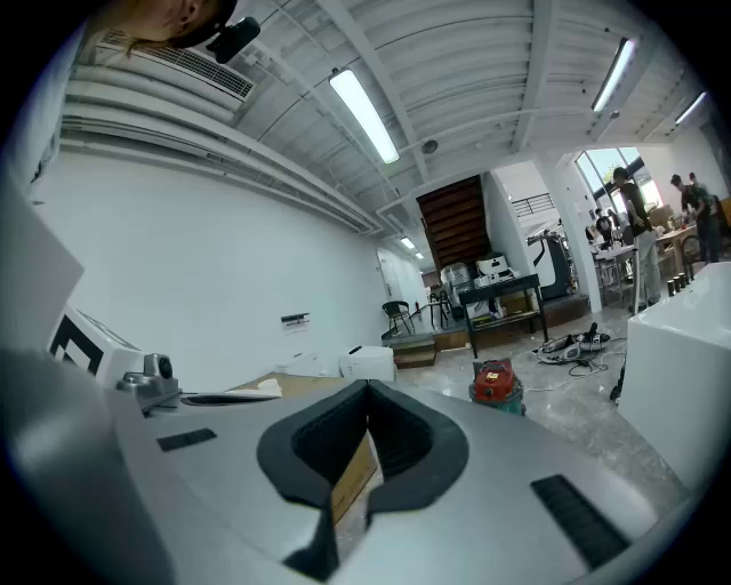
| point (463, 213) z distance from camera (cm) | 325 |
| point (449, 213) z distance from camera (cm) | 319 |
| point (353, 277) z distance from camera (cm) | 297 |
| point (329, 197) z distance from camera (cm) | 224 |
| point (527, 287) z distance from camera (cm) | 161 |
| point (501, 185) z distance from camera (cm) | 215 |
